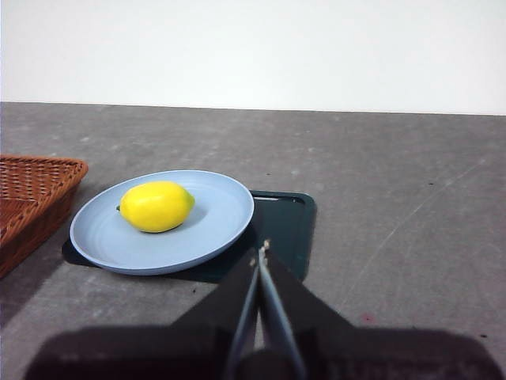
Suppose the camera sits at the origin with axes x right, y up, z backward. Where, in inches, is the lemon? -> (-4.2, -0.7, -14.8)
